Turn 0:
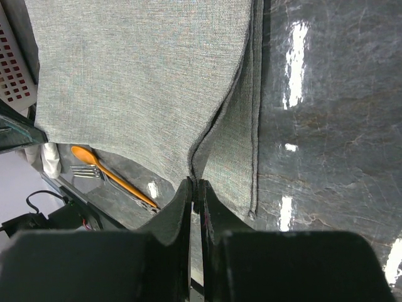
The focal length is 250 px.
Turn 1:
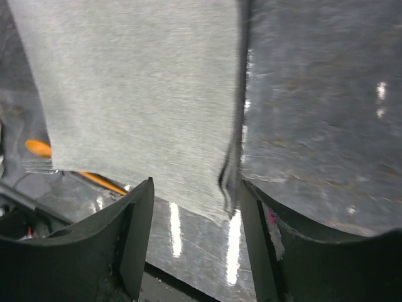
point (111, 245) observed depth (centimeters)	8
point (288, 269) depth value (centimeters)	7
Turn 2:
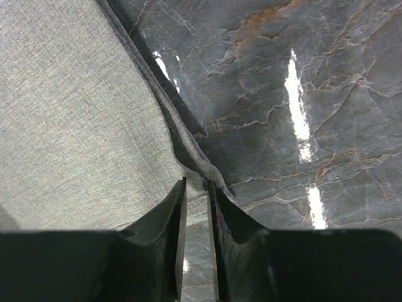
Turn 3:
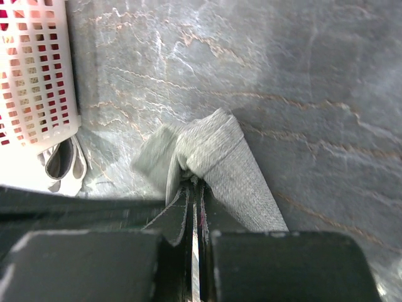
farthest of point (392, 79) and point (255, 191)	point (255, 191)
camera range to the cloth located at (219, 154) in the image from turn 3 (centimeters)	12
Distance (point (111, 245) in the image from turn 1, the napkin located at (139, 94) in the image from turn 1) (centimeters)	17
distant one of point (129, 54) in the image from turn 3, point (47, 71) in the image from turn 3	point (47, 71) in the image from turn 3
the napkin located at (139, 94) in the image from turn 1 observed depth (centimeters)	23
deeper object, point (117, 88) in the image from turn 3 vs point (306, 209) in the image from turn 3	point (117, 88) in the image from turn 3
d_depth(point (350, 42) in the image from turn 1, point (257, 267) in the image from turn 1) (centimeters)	3
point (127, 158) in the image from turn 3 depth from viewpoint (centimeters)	25
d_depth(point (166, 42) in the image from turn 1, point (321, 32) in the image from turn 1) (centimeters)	5
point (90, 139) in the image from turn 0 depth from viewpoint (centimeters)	26
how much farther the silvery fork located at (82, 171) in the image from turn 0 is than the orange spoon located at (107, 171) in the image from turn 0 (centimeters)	10
